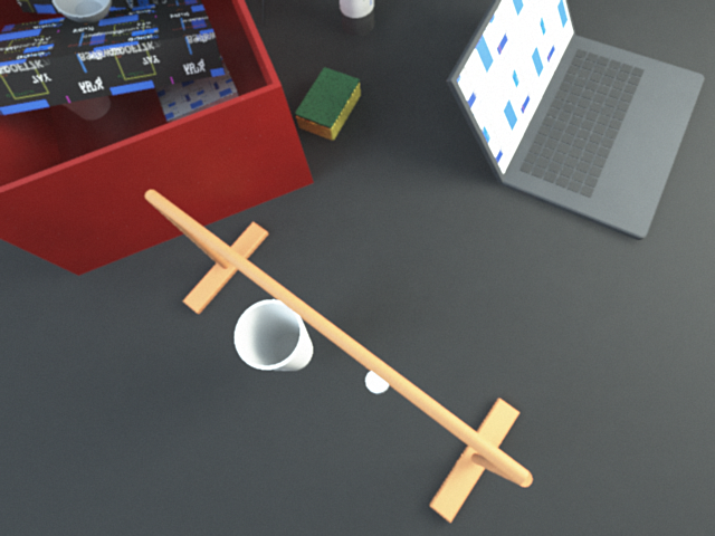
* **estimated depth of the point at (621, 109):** 70.8 centimetres
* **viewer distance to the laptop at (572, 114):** 71.4 centimetres
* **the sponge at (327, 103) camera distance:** 72.7 centimetres
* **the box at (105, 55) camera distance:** 59.1 centimetres
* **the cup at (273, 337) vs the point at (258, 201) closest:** the cup at (273, 337)
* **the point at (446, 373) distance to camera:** 60.6 centimetres
